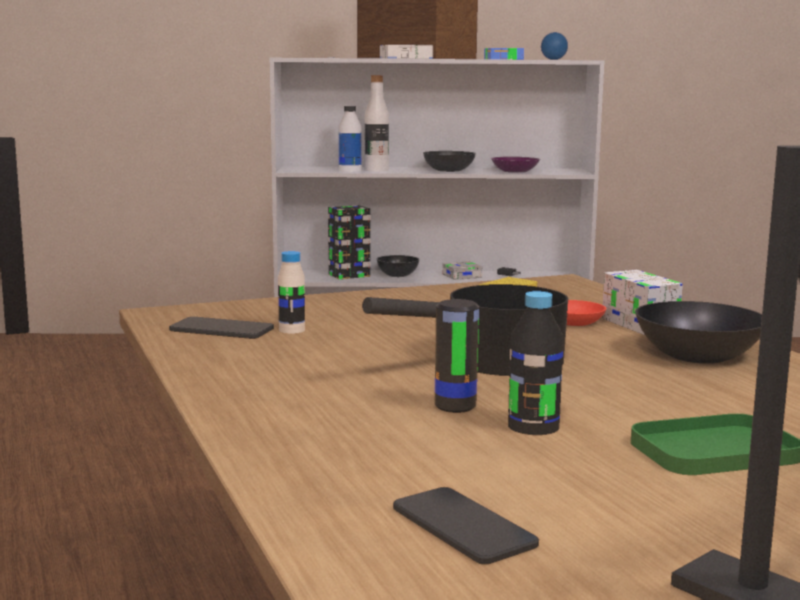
**Depth estimate for the bowl at 699,319, please. Give it in m.**
Approximately 1.59 metres.

**Give me the depth of the box at 634,295. Give it in m.**
Approximately 1.65 metres.

**how far is it the can at 456,355 to pixel 279,65
Give it in m.**
Approximately 1.49 metres.

**How much distance separates the camera from the phone at 222,327 in m?**
Approximately 1.63 metres.

**Between the can at 456,355 and pixel 611,259, which is further from where the shot was taken?**
Pixel 611,259.

**Please tell me whether pixel 445,503 or pixel 236,335 is farther from the camera.**
Pixel 236,335.

**Would you say pixel 470,207 lies more than 2 metres from where the camera is?**
Yes.

